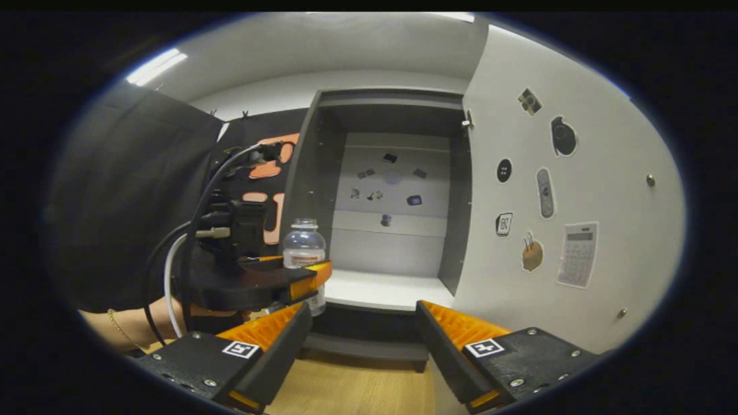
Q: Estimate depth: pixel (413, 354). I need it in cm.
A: 38.5 cm from the camera.
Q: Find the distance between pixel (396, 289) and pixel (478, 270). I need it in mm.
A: Roughly 212 mm.
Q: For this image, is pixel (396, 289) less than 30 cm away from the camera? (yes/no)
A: no
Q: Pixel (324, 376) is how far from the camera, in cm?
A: 33.7 cm or so.
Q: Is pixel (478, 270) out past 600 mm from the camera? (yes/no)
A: no
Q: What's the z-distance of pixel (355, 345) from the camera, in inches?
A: 16.3 in, roughly.
